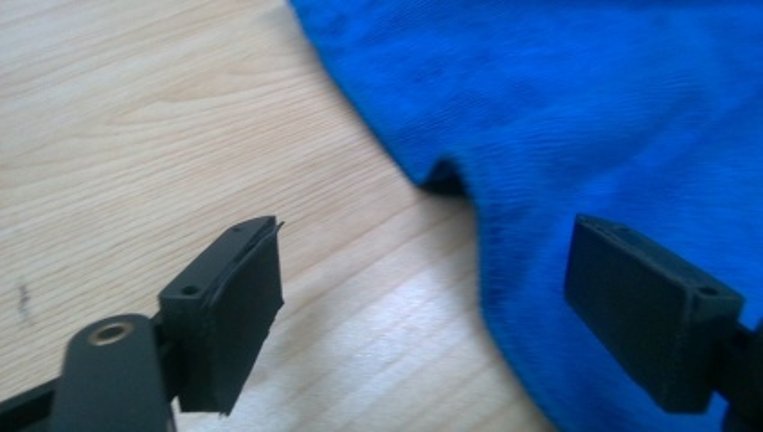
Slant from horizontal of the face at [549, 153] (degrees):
27°
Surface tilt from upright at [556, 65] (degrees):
88°
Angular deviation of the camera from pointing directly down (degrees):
30°
